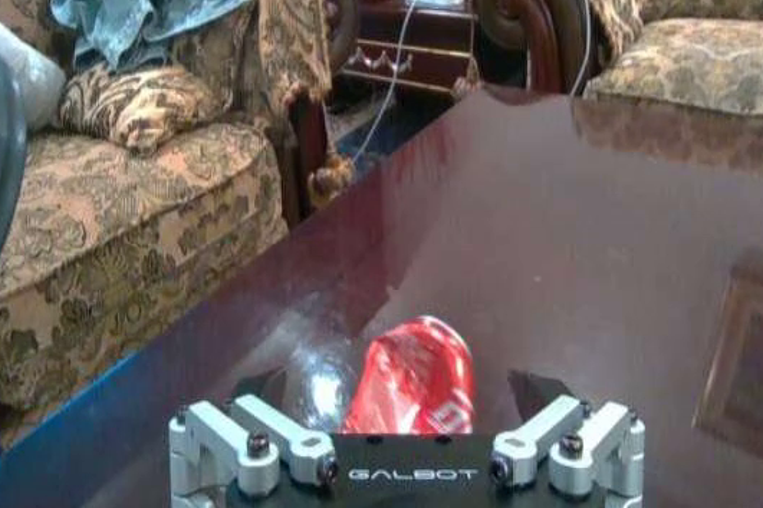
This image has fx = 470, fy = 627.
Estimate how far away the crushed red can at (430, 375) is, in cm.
28.5
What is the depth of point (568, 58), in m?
1.168
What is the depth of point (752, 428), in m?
0.302
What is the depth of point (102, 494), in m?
0.299
